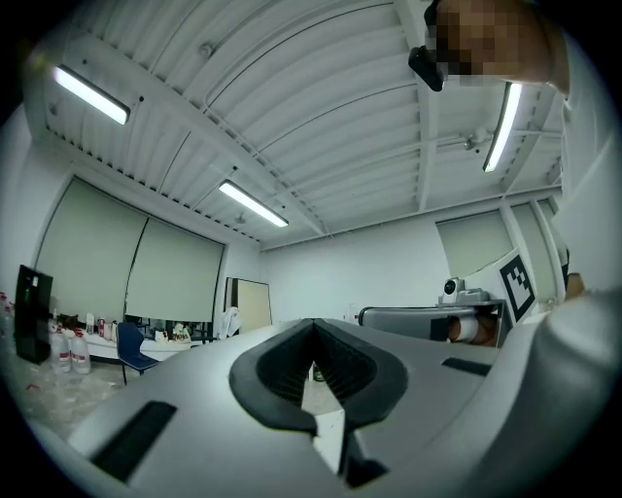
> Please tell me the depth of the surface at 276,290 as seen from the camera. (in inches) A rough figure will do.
It's about 139 in away.
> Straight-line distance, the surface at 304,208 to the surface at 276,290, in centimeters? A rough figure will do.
It comes to 215 cm.
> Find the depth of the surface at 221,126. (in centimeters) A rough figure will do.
About 116 cm from the camera.
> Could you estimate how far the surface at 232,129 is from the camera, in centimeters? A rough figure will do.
That's 121 cm.
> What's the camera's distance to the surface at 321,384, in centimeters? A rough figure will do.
I'd estimate 185 cm.
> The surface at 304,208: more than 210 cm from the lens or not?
Yes
